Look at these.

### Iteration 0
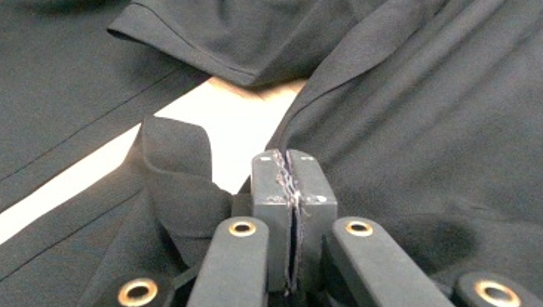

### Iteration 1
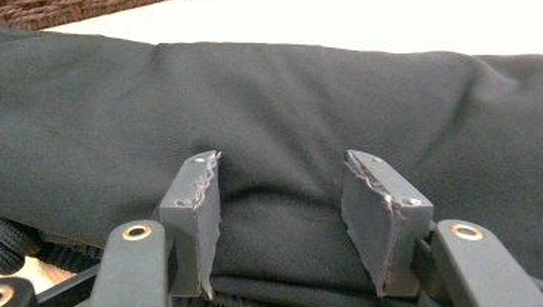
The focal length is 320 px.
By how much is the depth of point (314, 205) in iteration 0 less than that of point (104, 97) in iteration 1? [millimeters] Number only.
69

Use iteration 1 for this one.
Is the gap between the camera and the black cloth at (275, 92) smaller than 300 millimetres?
yes

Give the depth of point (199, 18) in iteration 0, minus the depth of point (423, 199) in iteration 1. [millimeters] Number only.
122

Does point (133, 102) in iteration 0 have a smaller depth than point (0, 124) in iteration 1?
no

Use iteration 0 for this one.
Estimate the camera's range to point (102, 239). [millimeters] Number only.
135

